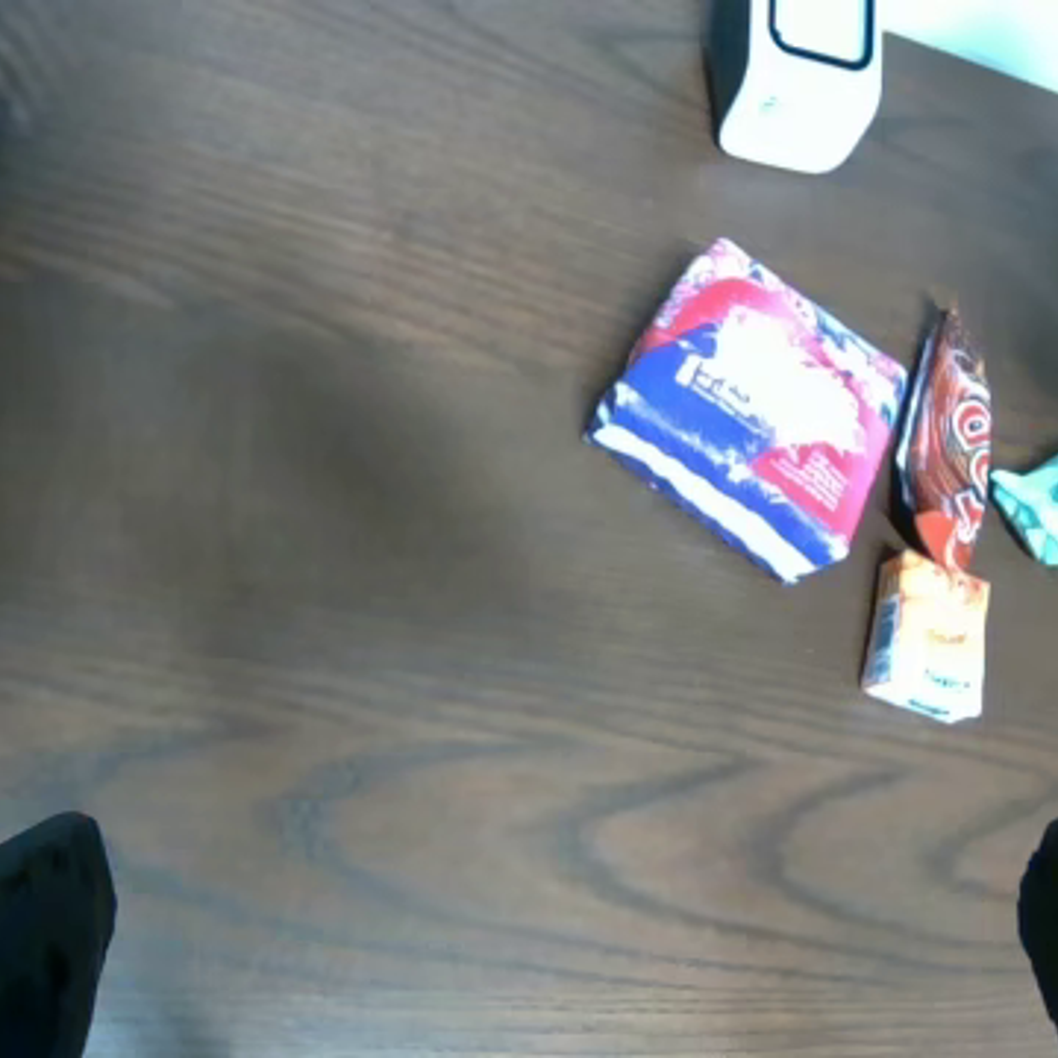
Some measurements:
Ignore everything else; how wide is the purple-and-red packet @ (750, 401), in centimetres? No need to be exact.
About 13 cm, judging by the image.
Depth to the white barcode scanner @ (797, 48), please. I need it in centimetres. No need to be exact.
The depth is 53 cm.
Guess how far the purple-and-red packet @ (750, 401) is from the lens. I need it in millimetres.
Somewhere near 450 mm.
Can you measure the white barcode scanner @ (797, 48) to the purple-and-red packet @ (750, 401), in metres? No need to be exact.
Roughly 0.23 m.
